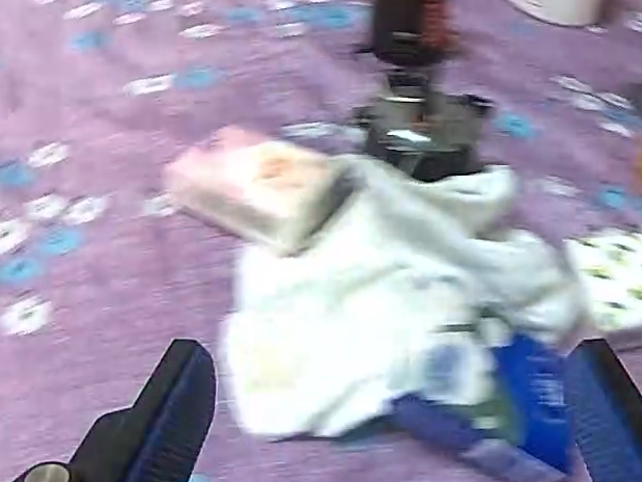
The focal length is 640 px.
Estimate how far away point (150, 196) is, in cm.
31.1
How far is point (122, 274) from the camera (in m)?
0.268
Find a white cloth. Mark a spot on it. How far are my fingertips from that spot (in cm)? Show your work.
Where the fingertips would meet: at (388, 347), depth ≈ 13.1 cm
White cloth: at (332, 327), depth ≈ 23.1 cm
Forward = object depth - fingertip depth = 23.1 - 13.1 = 10.0 cm
Right of the fingertips ≈ -2.1 cm
Down from the fingertips ≈ 1.9 cm
Distance = √(forward² + right² + down²) = √(10.0² + (-2.1)² + 1.9²) = 10.4 cm
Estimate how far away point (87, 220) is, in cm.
29.0
